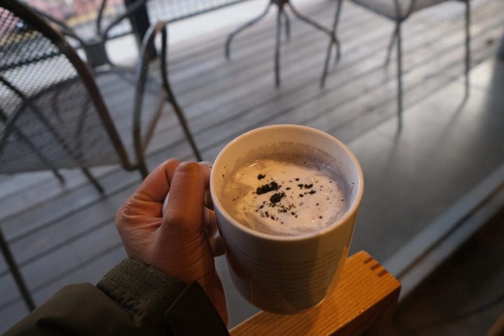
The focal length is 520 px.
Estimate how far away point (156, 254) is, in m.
0.337
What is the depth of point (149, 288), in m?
0.324
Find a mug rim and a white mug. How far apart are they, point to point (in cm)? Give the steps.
Mug rim: at (296, 237), depth ≈ 28.0 cm
White mug: at (279, 255), depth ≈ 28.8 cm
Gap across the image ≈ 1.4 cm
Depth gap = 28.8 − 28.0 = 0.8 cm
Distance = √(gap across the image² + depth gap²) = √(1.4² + 0.8²) = 1.6 cm
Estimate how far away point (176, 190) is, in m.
0.335
